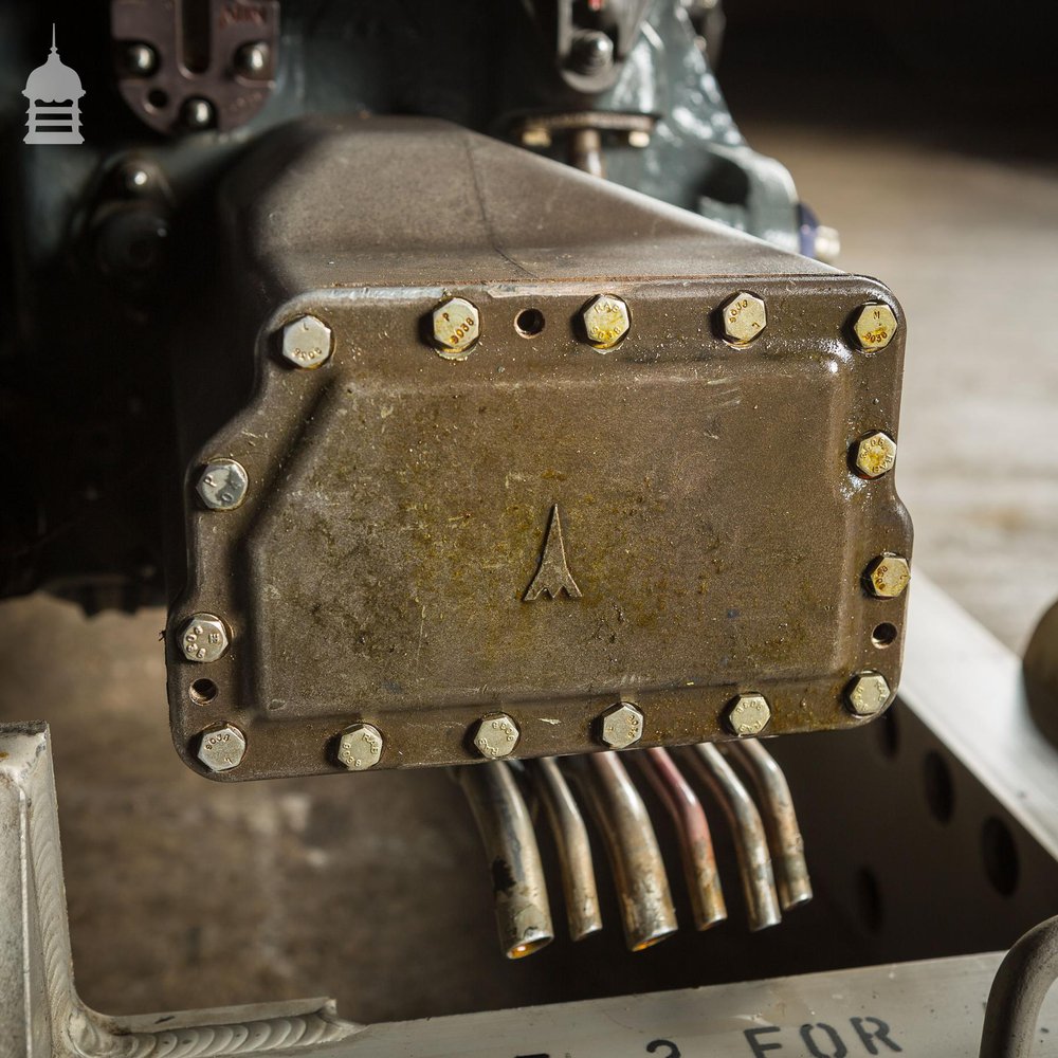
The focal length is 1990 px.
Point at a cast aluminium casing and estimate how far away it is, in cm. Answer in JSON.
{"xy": [510, 448], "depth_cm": 69.3}
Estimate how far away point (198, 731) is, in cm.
70.6
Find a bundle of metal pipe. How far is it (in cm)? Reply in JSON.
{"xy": [638, 841], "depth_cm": 81.0}
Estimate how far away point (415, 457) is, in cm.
68.8
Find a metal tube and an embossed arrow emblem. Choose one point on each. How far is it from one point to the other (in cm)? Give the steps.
Metal tube: at (510, 856), depth ≈ 79.6 cm
Embossed arrow emblem: at (552, 566), depth ≈ 70.5 cm
Offset across the image ≈ 11.9 cm
Depth offset = 79.6 − 70.5 = 9.1 cm
Distance = √(offset across the image² + depth offset²) = √(11.9² + 9.1²) = 15.0 cm
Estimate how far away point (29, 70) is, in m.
0.885
